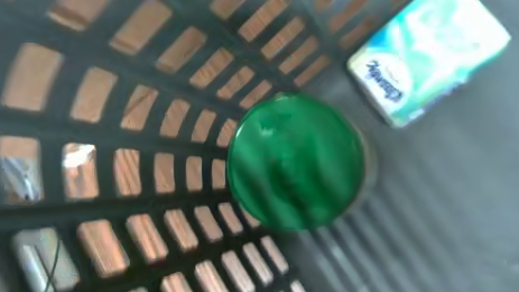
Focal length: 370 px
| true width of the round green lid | 0.068 metres. |
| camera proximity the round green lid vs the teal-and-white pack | The round green lid. |
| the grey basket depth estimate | 0.155 metres. |
